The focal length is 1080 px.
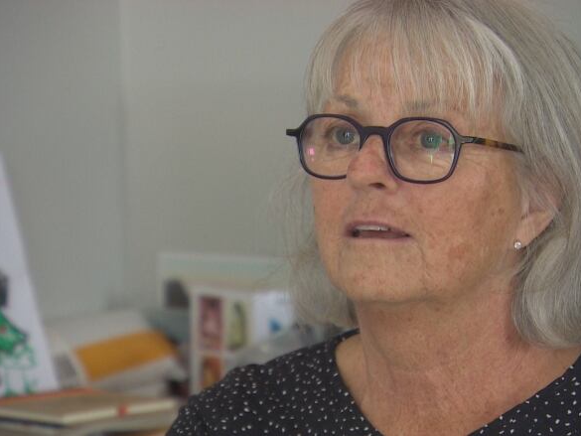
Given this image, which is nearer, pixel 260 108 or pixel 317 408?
pixel 317 408

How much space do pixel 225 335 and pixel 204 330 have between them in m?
0.07

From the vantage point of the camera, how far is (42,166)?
2281 millimetres

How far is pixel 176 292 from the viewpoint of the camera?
2428 millimetres

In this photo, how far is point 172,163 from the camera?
2458 mm

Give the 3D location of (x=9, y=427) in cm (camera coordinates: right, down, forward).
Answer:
(-46, 35, 180)

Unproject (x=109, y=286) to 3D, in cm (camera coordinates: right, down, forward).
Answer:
(-41, 16, 249)

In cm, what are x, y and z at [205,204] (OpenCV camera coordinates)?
(-19, -3, 243)

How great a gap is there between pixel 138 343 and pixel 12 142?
0.48 meters

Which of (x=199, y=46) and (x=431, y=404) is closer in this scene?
(x=431, y=404)

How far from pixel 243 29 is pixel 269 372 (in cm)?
112

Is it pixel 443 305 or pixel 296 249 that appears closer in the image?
pixel 443 305

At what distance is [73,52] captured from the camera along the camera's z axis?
235 cm

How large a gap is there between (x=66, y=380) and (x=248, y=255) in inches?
19.6

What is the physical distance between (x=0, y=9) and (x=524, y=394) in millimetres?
1426

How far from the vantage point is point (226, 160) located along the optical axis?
93.9 inches

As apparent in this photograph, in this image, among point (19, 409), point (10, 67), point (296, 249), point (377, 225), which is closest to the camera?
point (377, 225)

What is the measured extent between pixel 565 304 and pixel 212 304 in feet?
3.71

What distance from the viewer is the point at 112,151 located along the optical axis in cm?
247

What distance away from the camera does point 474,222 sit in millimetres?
1152

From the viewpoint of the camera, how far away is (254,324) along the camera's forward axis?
2161 millimetres

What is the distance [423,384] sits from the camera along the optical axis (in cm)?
123

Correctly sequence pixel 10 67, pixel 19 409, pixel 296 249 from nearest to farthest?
1. pixel 296 249
2. pixel 19 409
3. pixel 10 67
